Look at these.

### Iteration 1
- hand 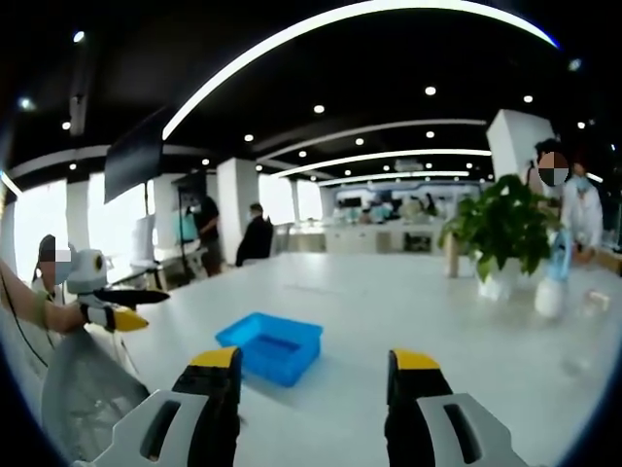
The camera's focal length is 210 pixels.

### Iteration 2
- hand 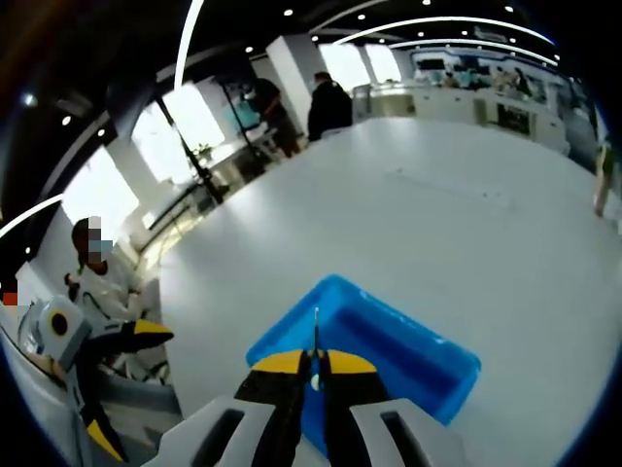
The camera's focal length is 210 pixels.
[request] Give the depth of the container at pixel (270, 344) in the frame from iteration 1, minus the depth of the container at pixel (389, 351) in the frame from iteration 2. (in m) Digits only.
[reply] 0.21
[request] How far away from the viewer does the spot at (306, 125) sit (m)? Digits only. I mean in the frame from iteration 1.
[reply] 3.03
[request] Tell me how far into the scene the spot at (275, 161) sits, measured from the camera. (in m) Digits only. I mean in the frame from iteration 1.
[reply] 4.59
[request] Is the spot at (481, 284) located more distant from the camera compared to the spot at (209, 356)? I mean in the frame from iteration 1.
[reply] Yes.
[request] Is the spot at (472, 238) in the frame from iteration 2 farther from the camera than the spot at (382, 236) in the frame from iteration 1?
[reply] No.
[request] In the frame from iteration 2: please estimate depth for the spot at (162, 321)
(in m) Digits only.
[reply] 0.34
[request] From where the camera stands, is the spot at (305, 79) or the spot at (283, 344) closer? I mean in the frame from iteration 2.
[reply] spot at (283, 344)
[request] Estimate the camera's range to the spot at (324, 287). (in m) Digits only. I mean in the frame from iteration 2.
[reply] 0.21
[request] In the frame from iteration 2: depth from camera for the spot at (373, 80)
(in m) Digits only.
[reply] 3.61
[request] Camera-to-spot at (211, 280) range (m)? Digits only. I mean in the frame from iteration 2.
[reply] 0.37
